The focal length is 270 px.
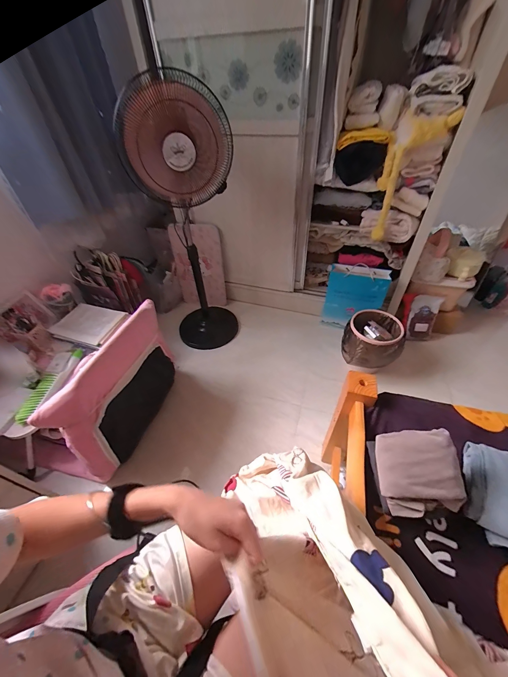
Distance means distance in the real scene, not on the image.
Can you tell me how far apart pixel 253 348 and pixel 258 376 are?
201mm

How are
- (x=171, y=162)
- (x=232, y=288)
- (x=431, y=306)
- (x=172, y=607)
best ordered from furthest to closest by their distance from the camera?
(x=232, y=288) > (x=431, y=306) > (x=171, y=162) > (x=172, y=607)

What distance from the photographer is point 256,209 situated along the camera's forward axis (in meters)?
1.256

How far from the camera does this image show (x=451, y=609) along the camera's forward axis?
437 millimetres

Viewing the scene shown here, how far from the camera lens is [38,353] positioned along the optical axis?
1.102 metres

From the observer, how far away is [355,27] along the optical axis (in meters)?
0.846

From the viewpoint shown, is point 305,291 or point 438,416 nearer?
point 438,416

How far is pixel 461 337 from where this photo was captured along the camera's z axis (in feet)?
4.626

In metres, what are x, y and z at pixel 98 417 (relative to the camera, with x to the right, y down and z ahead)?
(-0.451, 0.229, 0.768)

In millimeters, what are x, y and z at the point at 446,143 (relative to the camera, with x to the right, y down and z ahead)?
(682, -690, 940)

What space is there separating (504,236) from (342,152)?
93.9 cm

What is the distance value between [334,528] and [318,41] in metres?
1.284

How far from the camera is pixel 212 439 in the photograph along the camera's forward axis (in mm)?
1099

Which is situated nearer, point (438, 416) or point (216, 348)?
point (438, 416)

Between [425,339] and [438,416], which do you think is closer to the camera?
[438,416]

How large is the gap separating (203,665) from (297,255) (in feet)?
4.629

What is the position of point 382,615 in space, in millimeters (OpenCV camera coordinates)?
(135, 290, 278)

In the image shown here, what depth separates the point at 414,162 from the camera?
3.255 feet

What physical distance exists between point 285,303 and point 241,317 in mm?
275

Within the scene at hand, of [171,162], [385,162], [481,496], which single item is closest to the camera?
[481,496]

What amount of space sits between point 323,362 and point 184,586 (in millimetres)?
1084

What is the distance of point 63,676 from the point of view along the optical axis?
0.900ft

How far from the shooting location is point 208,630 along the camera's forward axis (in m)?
0.437
